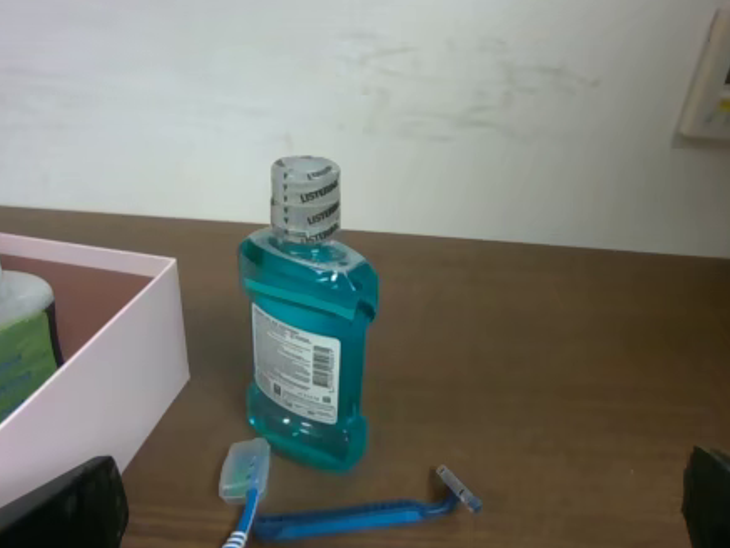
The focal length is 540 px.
- Judged from the camera's view, is the sentence 'the toothbrush seen at (x=246, y=466) is not on the gripper's left' true or false?
A. false
B. true
- A
- If only the right half of the picture were blacked out, would the toothbrush seen at (x=246, y=466) be mostly blacked out too?
A. yes
B. no
- B
